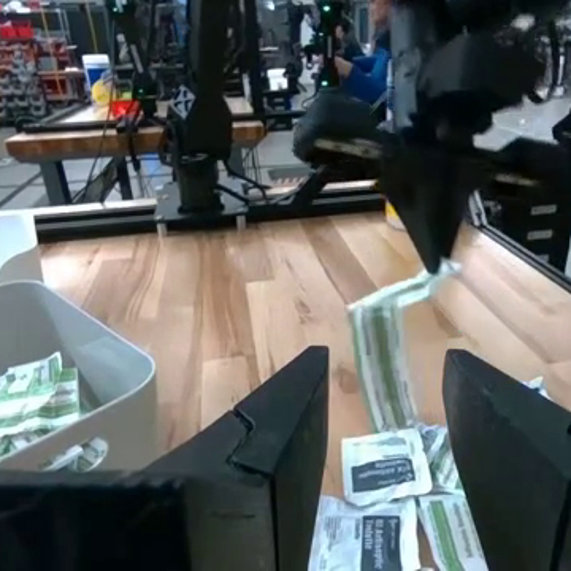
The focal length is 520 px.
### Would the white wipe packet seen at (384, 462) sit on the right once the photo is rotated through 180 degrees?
no

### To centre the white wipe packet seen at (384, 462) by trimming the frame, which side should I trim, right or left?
left

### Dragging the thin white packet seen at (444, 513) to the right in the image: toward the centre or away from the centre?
away from the centre

